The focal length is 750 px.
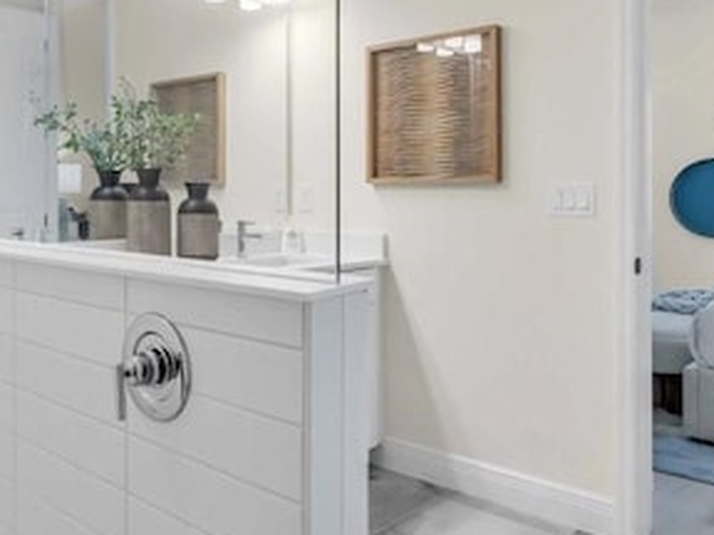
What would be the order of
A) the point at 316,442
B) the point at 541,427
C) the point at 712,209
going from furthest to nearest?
the point at 712,209, the point at 541,427, the point at 316,442

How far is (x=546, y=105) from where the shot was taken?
2.69 meters

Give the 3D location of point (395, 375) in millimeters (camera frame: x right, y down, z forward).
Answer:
(136, 426, 3144)

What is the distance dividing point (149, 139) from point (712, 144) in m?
5.17

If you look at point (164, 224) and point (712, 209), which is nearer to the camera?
point (164, 224)

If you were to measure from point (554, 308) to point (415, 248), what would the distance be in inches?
22.5

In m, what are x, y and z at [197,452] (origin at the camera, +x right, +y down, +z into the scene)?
(-0.23, 0.26, 1.07)

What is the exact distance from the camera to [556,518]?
2.77 m

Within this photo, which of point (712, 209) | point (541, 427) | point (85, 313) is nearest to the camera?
point (85, 313)

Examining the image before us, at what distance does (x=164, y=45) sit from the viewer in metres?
1.40

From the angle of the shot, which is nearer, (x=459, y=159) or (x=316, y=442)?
(x=316, y=442)

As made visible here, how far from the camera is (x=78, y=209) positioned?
145cm

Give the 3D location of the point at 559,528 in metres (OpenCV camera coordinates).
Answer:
(0.65, 0.86, 2.73)

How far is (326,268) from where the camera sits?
108cm

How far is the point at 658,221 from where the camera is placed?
595 cm

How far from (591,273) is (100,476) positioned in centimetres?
186

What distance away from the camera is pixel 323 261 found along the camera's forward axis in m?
1.10

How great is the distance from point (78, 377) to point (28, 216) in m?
0.48

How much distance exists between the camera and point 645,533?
266 cm

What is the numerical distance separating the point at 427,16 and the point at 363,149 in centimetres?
56

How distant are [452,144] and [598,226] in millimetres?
592

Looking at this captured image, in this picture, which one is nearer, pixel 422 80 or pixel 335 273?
pixel 335 273

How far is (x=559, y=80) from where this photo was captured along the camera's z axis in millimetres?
2652
